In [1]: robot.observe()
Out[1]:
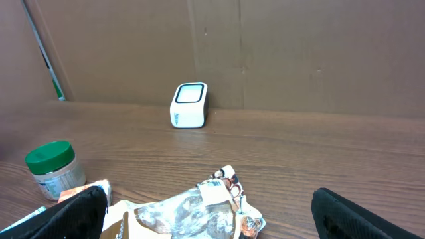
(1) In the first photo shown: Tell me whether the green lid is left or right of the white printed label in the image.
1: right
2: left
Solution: 2
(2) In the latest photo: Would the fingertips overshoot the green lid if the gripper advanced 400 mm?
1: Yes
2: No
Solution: 1
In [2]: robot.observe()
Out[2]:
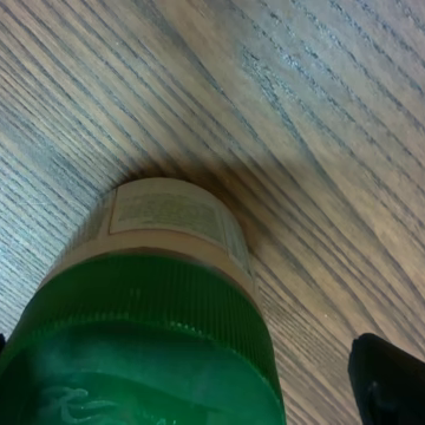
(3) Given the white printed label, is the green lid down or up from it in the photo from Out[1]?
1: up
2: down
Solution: 1
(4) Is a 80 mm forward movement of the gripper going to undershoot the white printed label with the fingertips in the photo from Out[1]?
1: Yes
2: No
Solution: 1
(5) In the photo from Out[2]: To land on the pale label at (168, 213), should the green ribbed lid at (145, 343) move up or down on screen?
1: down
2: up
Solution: 2
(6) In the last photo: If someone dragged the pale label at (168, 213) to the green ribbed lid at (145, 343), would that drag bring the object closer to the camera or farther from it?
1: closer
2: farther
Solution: 1
